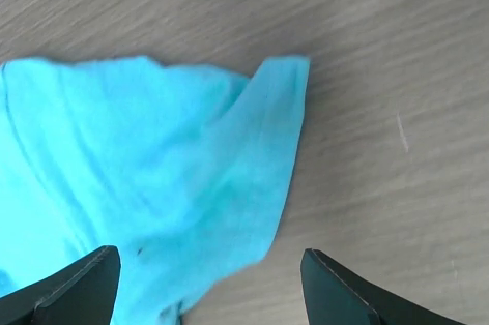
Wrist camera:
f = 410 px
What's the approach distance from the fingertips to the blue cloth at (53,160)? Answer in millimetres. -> 84 millimeters
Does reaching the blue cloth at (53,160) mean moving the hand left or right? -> Left
